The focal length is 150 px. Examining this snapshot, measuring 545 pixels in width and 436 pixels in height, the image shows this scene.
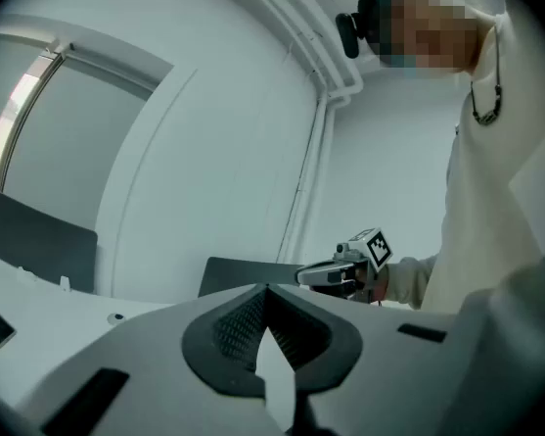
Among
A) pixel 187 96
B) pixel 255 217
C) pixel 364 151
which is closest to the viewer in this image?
pixel 187 96

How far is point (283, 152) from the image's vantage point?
1033mm

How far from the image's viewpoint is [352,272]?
24.0cm

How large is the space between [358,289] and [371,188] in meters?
1.110

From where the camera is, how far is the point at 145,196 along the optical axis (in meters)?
0.476

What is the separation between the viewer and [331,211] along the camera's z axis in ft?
4.010

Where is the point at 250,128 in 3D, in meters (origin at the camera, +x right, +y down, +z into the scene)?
(-0.128, -0.544, 0.805)

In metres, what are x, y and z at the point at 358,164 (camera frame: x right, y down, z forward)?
(0.783, -0.482, 1.186)

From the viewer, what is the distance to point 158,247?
1.748ft

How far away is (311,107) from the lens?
1.258 meters

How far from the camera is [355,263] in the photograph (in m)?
0.238

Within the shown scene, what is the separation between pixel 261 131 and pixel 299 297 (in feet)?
3.264

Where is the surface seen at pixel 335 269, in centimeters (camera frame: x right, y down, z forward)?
(10.8, 9.0, 23.8)

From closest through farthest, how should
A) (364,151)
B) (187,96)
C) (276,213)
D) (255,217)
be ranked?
(187,96)
(255,217)
(276,213)
(364,151)

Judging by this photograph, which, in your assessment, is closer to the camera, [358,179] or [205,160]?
[205,160]

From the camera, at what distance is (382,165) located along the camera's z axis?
1.051m

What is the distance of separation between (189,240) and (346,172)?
1331 mm

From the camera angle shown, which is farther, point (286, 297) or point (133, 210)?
point (133, 210)

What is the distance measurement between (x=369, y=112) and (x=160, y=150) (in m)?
1.915

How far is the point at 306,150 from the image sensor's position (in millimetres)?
1245

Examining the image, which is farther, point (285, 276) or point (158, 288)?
point (285, 276)

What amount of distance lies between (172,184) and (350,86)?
6.079ft

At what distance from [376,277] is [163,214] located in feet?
2.430
